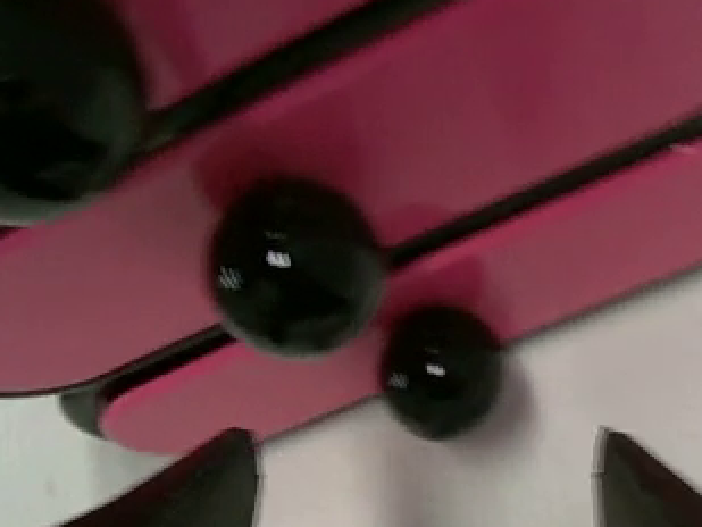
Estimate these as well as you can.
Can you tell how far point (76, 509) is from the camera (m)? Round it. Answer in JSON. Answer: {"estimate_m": 0.28}
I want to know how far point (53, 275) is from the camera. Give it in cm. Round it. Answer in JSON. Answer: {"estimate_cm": 17}
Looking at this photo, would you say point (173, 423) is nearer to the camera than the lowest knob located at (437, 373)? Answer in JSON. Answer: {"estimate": false}
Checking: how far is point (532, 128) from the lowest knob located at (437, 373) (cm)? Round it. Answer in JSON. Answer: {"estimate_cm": 6}
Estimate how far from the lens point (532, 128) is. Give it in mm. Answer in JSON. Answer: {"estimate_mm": 154}
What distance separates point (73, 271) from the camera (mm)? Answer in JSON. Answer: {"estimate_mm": 171}
